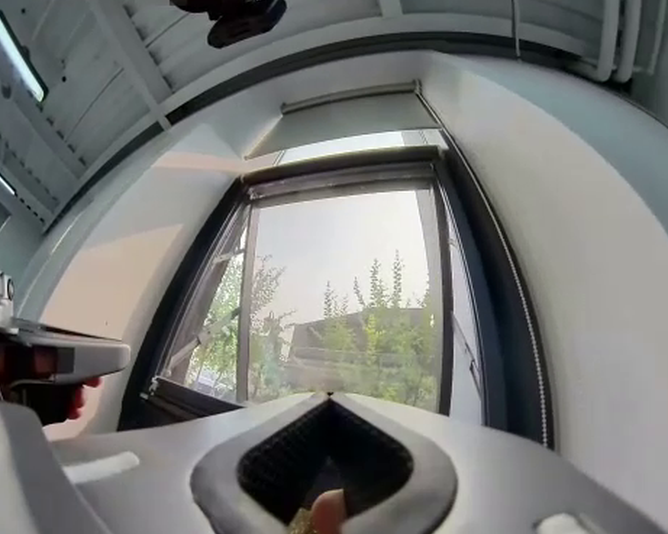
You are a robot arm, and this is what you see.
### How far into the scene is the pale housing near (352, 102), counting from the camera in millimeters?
~977 millimeters

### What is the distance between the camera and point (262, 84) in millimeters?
~933 millimeters

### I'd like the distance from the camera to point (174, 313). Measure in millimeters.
~469 millimeters

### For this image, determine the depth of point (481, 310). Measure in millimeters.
~324 millimeters

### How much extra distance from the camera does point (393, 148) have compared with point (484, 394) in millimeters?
~387 millimeters

